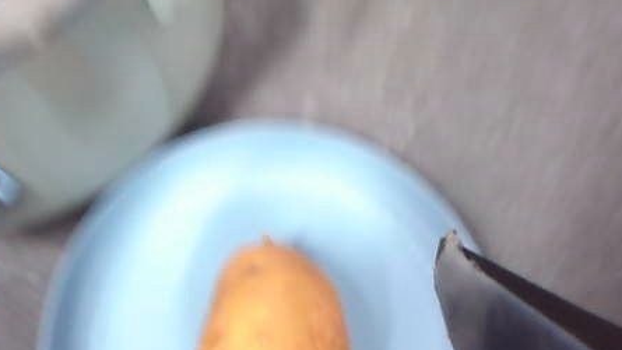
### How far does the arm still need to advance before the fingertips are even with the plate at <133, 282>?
152 mm

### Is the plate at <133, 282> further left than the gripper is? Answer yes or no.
yes

